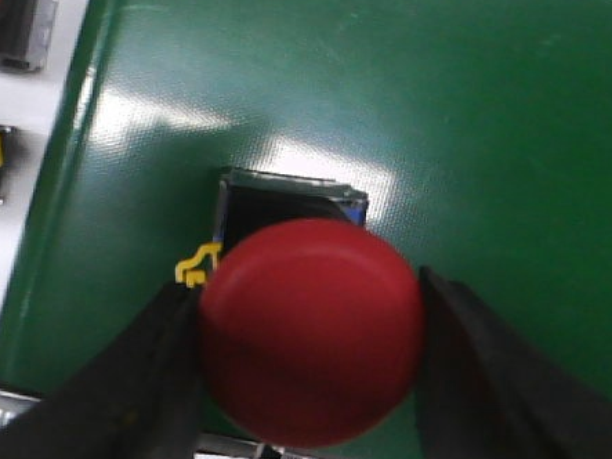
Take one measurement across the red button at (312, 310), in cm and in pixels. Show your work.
True size ≈ 3.7 cm
Opposite edges: (312, 220), (312, 447)
Size in the image = 447 - 220 = 227 px
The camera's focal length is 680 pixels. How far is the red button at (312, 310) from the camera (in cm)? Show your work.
Distance from the camera = focal length × true size / size in the image = 680 × 3.7 / 227 = 11.1 cm
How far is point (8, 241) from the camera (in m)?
0.25
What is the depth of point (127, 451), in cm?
6.8
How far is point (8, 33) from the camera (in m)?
0.21
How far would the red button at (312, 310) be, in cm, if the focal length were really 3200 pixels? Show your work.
Distance from the camera = focal length × true size / size in the image = 3200 × 3.7 / 227 = 52.2 cm
